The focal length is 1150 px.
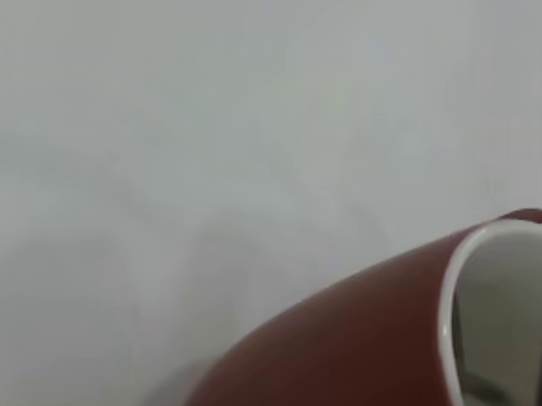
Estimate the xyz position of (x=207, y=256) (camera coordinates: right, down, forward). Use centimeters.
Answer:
(-1.6, 1.4, 29.4)

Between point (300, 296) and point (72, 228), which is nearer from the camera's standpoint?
point (72, 228)

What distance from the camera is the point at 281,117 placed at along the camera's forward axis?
34.1 centimetres

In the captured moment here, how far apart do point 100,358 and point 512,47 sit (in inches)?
10.11

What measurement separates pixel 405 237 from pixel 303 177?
3.9 cm

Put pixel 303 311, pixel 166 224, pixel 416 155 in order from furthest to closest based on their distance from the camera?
1. pixel 416 155
2. pixel 166 224
3. pixel 303 311

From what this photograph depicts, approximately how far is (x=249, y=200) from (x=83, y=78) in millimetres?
56

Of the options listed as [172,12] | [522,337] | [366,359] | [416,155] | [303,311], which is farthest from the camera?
[416,155]

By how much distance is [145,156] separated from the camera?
0.978 ft

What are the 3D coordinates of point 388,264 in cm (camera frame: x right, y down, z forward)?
(2.2, 1.2, 22.1)

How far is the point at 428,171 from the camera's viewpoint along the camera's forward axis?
0.376m

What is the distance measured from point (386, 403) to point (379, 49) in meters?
0.220

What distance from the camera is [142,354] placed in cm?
26.5

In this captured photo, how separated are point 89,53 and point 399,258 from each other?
0.122m

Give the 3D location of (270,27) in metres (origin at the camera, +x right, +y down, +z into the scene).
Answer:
(0.000, -0.056, 0.361)

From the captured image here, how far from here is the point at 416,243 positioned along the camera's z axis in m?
0.353

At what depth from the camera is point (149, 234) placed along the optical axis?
0.285 metres

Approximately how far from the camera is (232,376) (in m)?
0.230

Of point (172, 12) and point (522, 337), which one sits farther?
point (172, 12)

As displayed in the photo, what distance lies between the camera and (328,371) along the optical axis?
204 mm

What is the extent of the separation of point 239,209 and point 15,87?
0.069 meters

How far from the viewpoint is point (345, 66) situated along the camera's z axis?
0.376m
